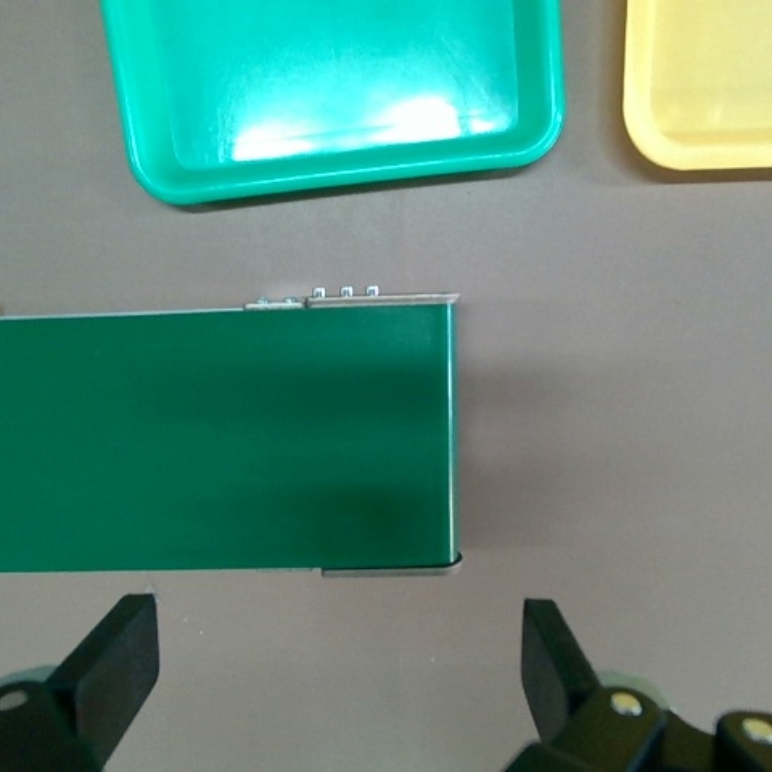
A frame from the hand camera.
### To set a sponge in the opposite half of the image from the part of the green tray located at <251, 97>, should the robot put it in the right or left half?
Right.

### Which edge of the photo, left or right, is the green tray located at <251, 97> farther from?
Right.

